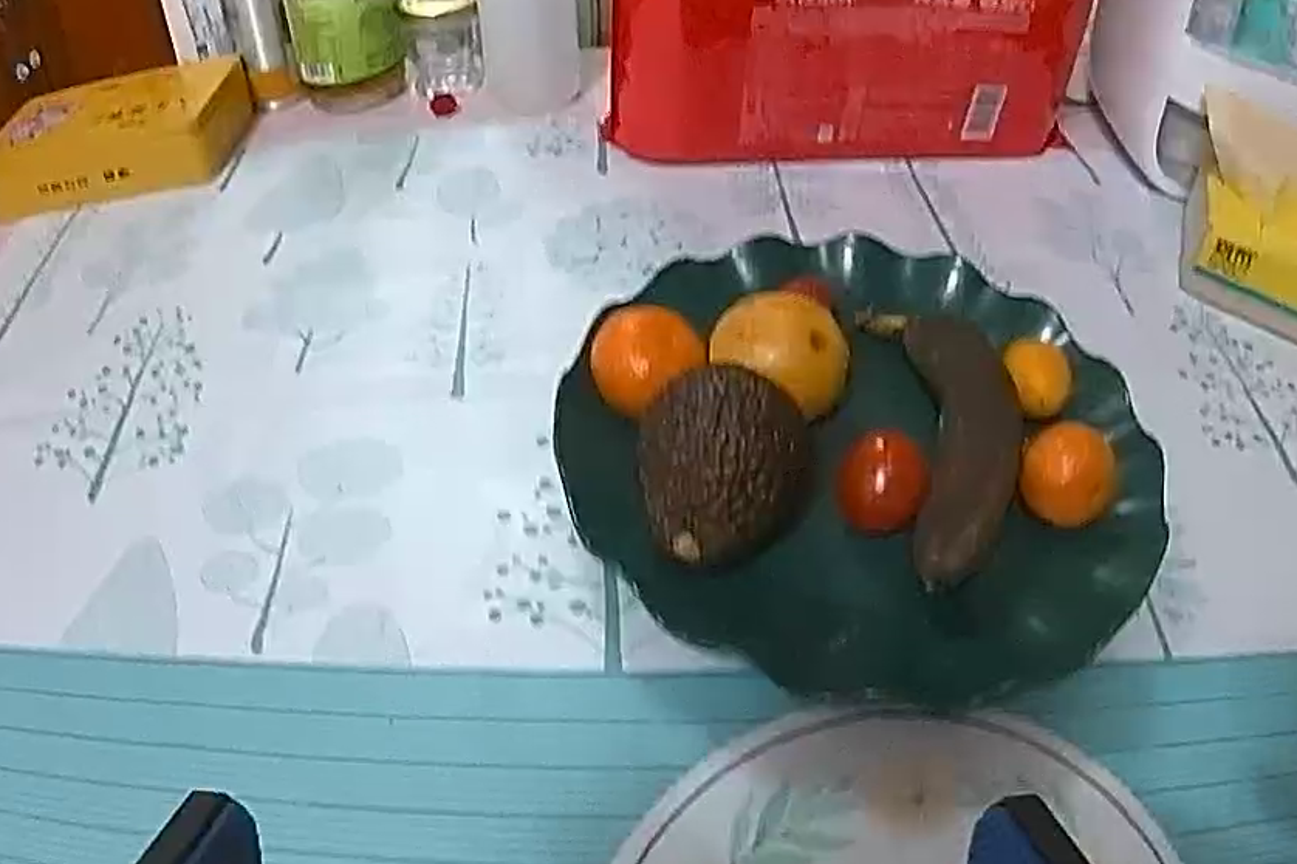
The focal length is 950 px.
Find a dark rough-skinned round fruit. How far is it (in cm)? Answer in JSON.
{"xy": [725, 445], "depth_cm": 30.4}
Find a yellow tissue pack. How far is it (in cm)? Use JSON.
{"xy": [1283, 250], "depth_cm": 39.4}
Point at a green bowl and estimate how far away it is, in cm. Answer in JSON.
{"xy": [836, 612], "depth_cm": 32.3}
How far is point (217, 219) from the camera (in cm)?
50.5
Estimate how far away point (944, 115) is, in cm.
49.0
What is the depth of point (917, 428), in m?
0.373
